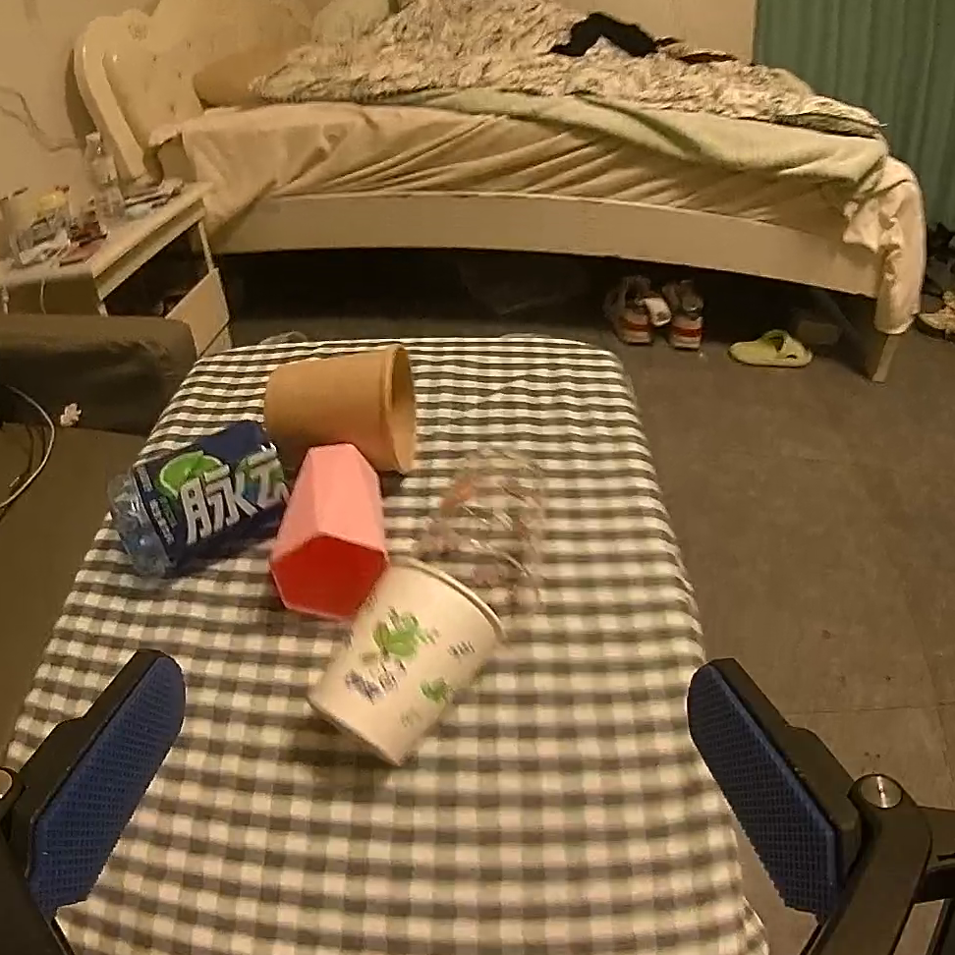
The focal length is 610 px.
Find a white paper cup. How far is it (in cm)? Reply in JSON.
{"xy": [406, 659], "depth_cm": 25.9}
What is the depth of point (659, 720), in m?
0.285
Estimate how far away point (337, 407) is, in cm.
37.8
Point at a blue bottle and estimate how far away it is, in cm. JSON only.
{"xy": [204, 502], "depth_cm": 34.4}
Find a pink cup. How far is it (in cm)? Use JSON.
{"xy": [332, 546], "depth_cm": 30.6}
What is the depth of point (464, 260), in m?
1.633
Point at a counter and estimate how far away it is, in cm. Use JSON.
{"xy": [391, 905], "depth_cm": 22.6}
